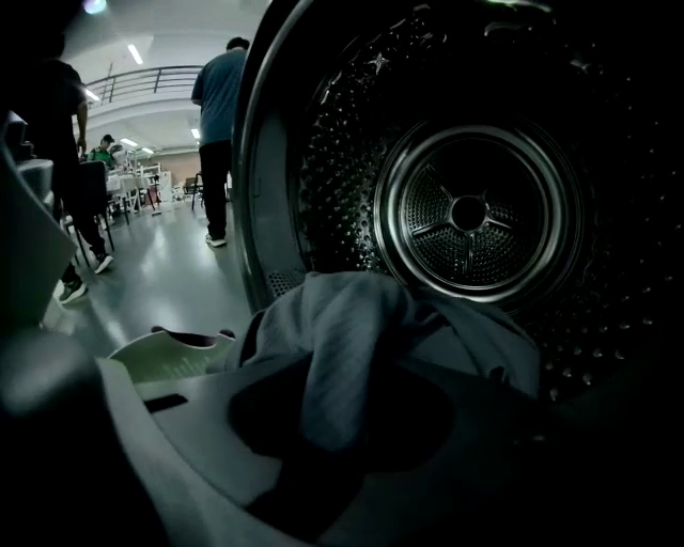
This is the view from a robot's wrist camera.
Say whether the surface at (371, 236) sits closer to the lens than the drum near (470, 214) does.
no
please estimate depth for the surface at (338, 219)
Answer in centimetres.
~43.4 cm
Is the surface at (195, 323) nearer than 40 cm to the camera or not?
no
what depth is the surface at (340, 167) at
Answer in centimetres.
~37.6 cm
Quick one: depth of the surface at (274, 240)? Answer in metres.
~0.232 m
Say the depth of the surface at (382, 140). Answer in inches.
~14.7 in
